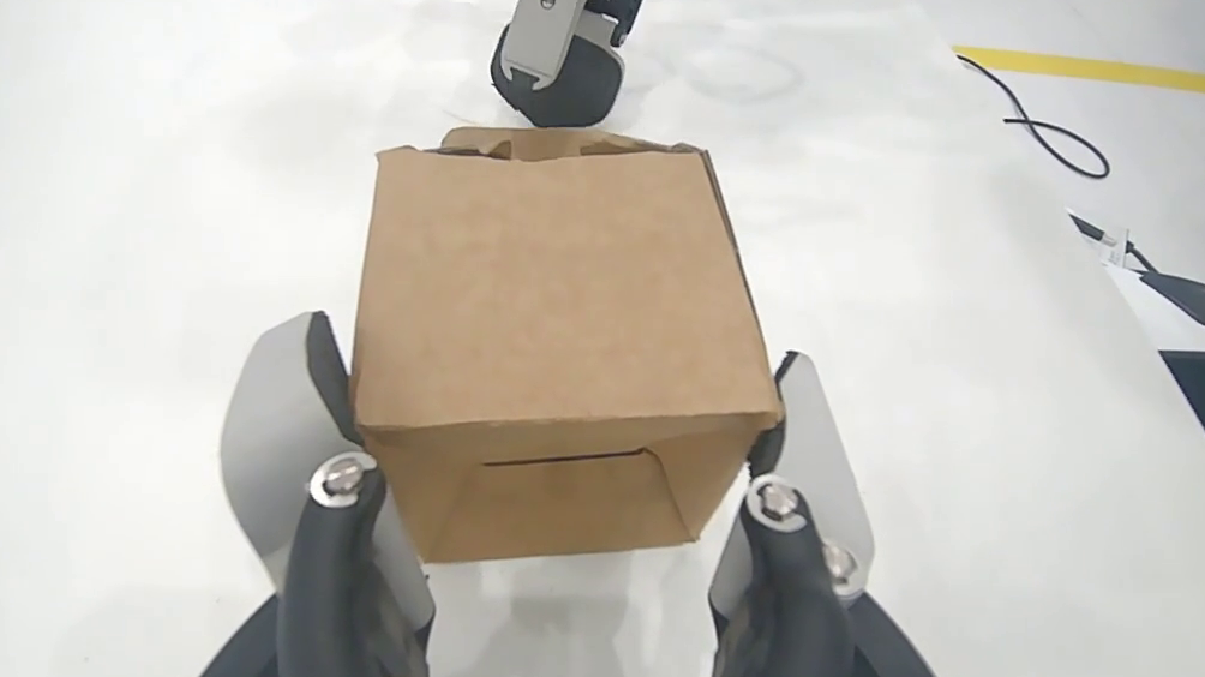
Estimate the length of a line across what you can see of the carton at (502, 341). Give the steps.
Actual size ~ 7.9 cm
Edges: (353, 353), (758, 323)
Size in pixels = sqrt((758 - 353)**2 + (353 - 323)**2) = 406 px
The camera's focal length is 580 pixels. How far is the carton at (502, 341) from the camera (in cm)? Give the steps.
Distance from the camera = focal length * actual size / size in pixels = 580 * 7.9 / 406 = 11.3 cm
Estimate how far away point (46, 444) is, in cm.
17.4
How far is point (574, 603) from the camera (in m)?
0.161
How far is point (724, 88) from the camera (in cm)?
30.7
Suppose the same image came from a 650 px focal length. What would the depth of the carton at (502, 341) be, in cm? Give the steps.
Distance from the camera = focal length * actual size / size in pixels = 650 * 7.9 / 406 = 12.6 cm
